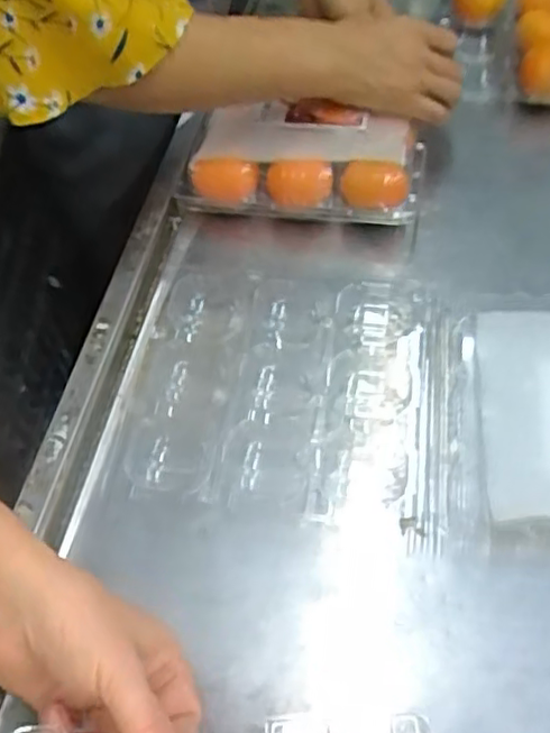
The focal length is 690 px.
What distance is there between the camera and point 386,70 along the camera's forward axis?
596mm

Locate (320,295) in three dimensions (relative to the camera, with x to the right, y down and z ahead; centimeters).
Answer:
(3.6, -5.4, 54.6)

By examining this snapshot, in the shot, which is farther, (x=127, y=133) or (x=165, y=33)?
(x=127, y=133)

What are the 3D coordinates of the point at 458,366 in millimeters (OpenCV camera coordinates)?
(136, 1, 506)

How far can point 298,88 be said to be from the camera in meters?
0.597

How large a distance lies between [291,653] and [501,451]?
7.56 inches

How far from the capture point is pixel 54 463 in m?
0.463

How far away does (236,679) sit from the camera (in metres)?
0.392

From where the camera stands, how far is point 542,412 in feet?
1.542

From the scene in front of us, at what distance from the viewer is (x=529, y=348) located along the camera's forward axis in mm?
507

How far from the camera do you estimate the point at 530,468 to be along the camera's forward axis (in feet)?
1.453

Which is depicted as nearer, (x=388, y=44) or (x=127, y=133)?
(x=388, y=44)

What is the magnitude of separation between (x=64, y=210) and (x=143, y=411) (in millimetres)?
353

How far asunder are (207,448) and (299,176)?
0.824 ft

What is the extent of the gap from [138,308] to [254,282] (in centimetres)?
9.6

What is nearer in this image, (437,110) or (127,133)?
(437,110)

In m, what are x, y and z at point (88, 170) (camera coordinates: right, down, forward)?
(-0.194, -0.203, 0.752)

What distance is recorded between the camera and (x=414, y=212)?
0.581m

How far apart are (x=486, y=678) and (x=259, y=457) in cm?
19.8

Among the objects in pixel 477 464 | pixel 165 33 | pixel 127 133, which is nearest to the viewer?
pixel 477 464

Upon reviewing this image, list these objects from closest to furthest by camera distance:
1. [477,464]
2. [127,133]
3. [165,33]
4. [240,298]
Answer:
[477,464]
[165,33]
[240,298]
[127,133]

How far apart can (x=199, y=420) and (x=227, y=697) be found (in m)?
0.184

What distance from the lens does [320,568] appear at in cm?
42.9
